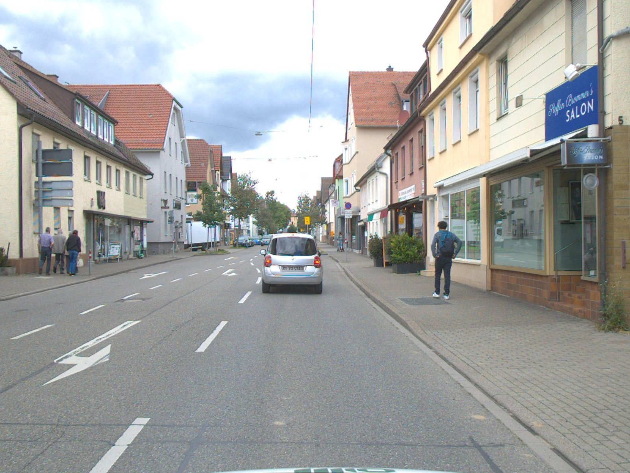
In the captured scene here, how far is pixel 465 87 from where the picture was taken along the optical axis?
17938 millimetres

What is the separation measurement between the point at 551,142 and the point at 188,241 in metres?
58.2

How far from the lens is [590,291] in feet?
34.9

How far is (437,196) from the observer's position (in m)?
21.6

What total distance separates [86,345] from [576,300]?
27.7 ft

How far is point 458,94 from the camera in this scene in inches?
746

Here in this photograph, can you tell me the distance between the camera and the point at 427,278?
21.1 meters

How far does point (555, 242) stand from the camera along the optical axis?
1413 centimetres

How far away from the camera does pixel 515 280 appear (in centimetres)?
1426

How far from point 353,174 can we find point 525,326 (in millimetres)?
46416

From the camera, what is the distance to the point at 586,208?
10.6m

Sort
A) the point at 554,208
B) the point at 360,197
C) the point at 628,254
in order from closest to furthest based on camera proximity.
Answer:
the point at 628,254, the point at 554,208, the point at 360,197

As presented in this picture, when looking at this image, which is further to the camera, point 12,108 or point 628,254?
point 12,108

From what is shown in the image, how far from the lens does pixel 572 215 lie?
12.2m

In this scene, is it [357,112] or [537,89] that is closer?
[537,89]

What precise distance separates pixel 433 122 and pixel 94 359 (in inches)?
678

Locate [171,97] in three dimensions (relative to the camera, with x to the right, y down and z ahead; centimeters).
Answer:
(-1243, -1145, 5486)

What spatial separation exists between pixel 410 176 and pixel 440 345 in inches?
728

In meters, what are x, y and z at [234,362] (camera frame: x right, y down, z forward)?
(-0.96, 1.44, 7.64)

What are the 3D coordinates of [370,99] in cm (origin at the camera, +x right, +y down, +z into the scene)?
(475, -1120, 5460)

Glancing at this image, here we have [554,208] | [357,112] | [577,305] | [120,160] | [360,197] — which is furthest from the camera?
[357,112]

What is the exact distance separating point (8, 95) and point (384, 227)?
20391mm

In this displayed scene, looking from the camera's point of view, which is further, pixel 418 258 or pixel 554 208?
pixel 418 258
